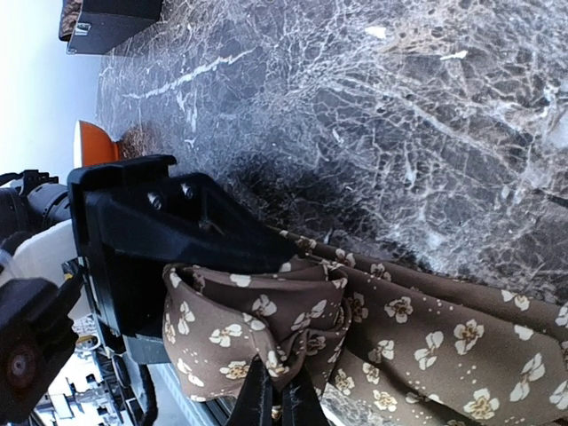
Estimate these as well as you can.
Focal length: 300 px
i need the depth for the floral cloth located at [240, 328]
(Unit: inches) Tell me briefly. About 3.3 inches.
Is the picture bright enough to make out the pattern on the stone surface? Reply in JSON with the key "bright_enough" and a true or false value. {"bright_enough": true}
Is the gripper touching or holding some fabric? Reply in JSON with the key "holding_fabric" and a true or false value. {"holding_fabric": true}
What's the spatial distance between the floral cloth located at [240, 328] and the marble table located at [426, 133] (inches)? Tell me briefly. Roughly 3.1 inches in a straight line.
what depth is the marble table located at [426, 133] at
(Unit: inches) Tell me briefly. 3.2 inches, roughly.
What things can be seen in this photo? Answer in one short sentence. A black gripper, a brown floral cloth, a dark marbled surface, an orange and white object, and part of a dark box are in view.
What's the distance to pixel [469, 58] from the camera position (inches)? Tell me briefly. 2.6 inches from the camera.
